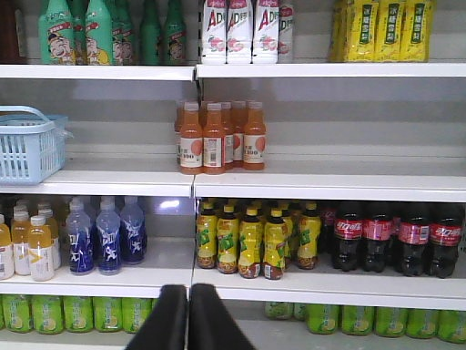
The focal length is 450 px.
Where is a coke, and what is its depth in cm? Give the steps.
Position in the image: (349, 214)
Opposite edges: (334, 234), (360, 237)
Size in the image = √((360 − 334)² + (237 − 234)²) = 26 px
Real size ≈ 7.3 cm
Distance from the camera = focal length × real size / size in the image = 450 × 7.3 / 26 = 126.3 cm
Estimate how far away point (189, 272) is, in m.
1.345
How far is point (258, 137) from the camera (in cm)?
129.7
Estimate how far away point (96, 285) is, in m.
1.276
